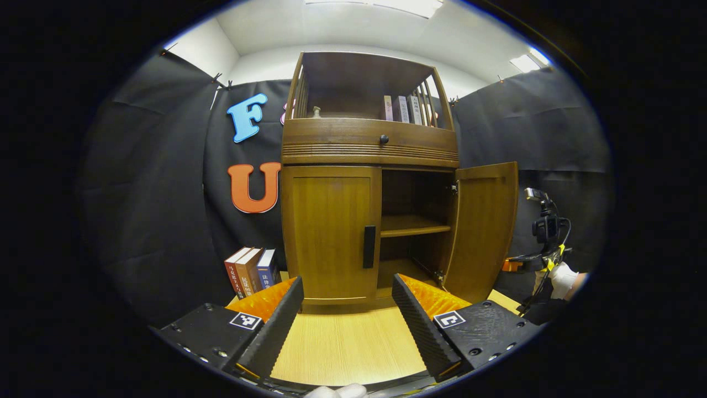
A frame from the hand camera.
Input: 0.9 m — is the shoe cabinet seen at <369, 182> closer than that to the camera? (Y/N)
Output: Y
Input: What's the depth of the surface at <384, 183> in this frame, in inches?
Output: Around 32.3 in
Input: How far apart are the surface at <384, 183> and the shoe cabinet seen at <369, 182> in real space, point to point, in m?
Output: Around 0.373 m
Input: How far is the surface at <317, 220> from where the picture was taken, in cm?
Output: Around 45.6 cm
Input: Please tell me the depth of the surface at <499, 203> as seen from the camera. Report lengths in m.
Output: Around 0.327 m
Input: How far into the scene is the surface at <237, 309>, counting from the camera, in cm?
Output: Around 7.6 cm
